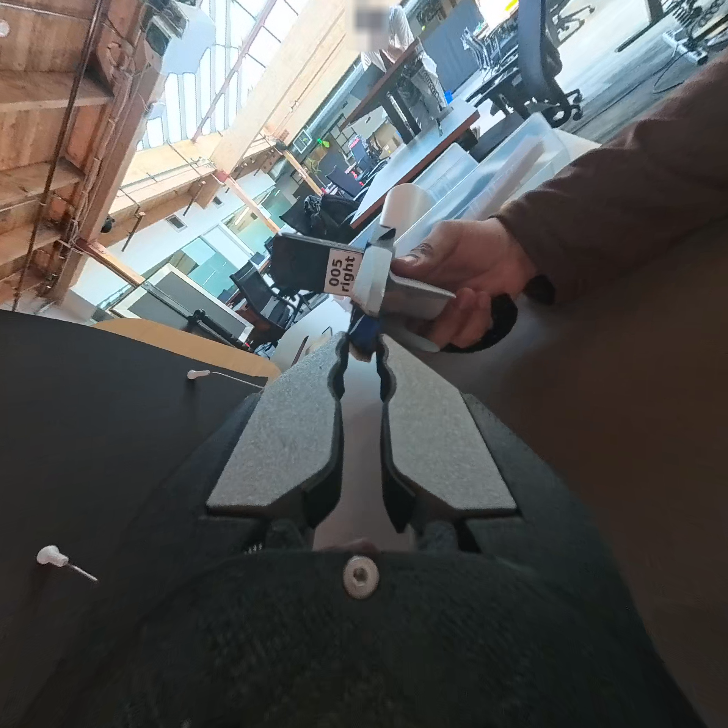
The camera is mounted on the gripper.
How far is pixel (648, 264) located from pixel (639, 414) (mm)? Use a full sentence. A string stretched from pixel (648, 264) to pixel (639, 414) would measure 130 millimetres.
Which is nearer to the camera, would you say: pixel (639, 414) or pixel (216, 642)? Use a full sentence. Between pixel (216, 642) and pixel (639, 414), the nearer to the camera turns out to be pixel (216, 642).
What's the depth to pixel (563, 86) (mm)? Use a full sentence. Looking through the camera, pixel (563, 86) is about 3015 millimetres away.
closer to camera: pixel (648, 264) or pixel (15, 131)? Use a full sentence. Of pixel (648, 264) and pixel (15, 131), the one in front from the camera's view is pixel (648, 264).
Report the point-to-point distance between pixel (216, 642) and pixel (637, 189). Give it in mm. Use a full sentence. Between pixel (216, 642) and pixel (637, 189), the distance is 303 millimetres.
